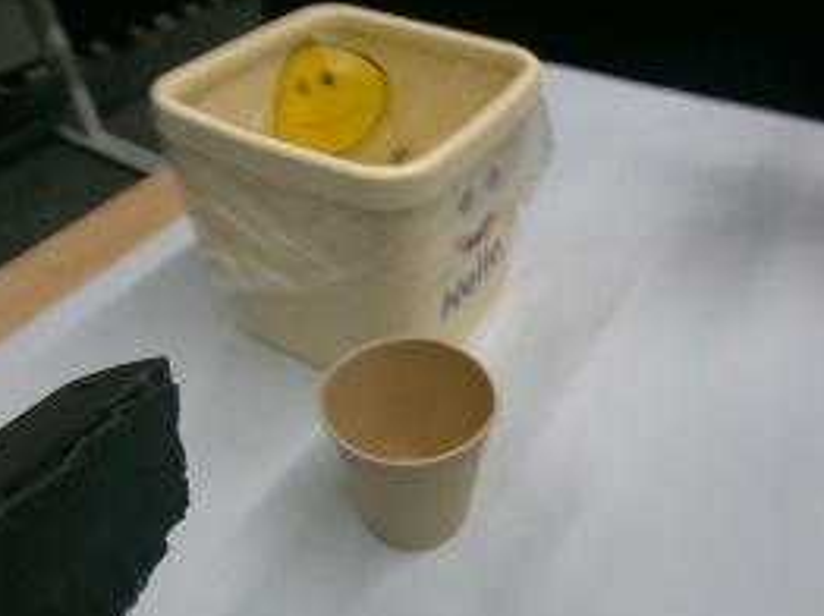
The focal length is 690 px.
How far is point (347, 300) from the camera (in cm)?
35.1
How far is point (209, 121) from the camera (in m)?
0.310
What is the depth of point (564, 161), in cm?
57.6
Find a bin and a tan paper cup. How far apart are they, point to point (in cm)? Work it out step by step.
Bin: at (353, 237), depth ≈ 31.1 cm
Tan paper cup: at (407, 391), depth ≈ 32.8 cm
Difference in the image plane ≈ 7.5 cm
Depth difference = 32.8 − 31.1 = 1.7 cm
Straight-line distance = √(difference in the image plane² + depth difference²) = √(7.5² + 1.7²) = 7.7 cm
